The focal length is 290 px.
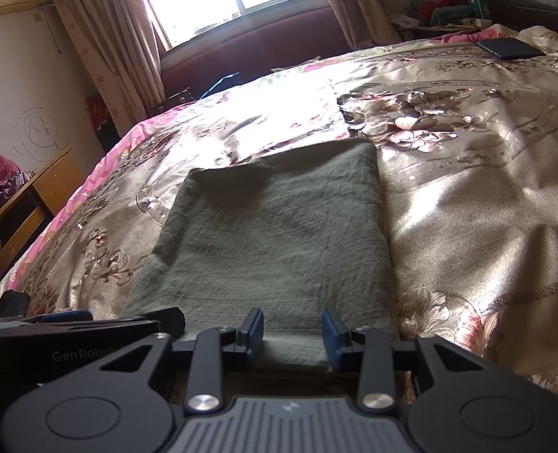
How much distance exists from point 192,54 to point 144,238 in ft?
7.04

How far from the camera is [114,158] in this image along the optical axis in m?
1.00

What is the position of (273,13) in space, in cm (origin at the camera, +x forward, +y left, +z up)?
(177.6, 5.5, 156.4)

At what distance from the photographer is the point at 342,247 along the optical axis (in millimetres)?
193

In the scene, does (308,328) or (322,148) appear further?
(322,148)

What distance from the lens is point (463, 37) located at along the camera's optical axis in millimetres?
717

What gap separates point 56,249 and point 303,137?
51.8 cm

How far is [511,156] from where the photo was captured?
0.743 feet

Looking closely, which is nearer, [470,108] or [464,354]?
[464,354]

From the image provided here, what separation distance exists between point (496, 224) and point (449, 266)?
0.05 metres

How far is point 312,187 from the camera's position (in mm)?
253

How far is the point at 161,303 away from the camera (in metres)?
0.20

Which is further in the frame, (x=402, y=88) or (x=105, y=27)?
(x=105, y=27)

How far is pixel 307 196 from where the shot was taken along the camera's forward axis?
249mm

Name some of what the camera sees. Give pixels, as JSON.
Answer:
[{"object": "window", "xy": [235, 6]}]

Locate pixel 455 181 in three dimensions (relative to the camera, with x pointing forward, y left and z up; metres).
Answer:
(0.222, -0.151, 0.041)

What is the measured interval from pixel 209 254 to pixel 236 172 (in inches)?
3.89

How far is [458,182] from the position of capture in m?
0.22
